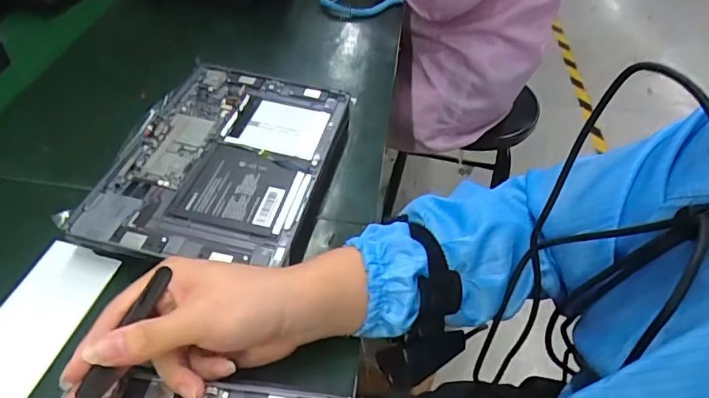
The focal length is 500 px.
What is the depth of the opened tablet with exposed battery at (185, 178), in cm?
45.7
